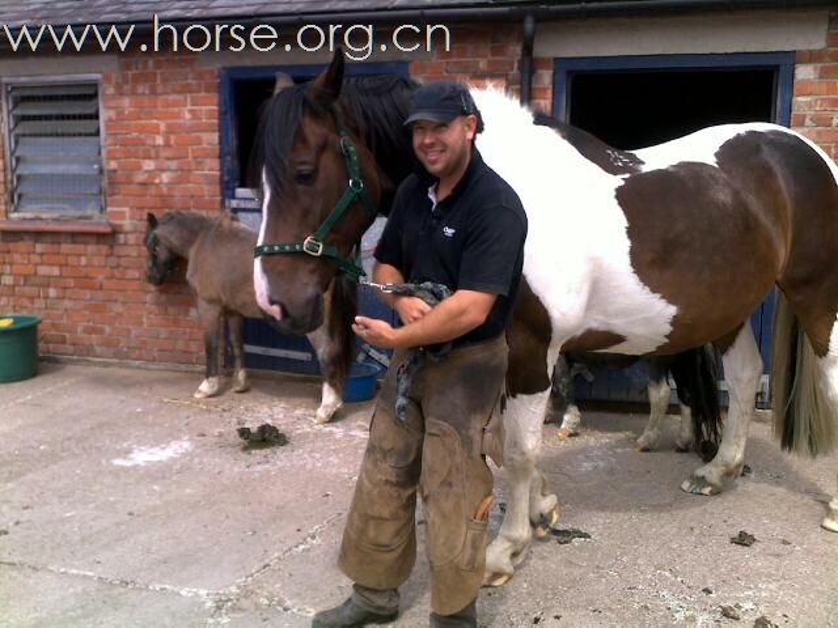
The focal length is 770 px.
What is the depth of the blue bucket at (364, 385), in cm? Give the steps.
Opposite edges: (360, 362), (360, 402)
Actual size ≈ 30.2 cm
Apparent size = 402 - 362 = 40 px
Distance = focal length · actual size / apparent size = 770 · 30.2 / 40 = 581.4 cm
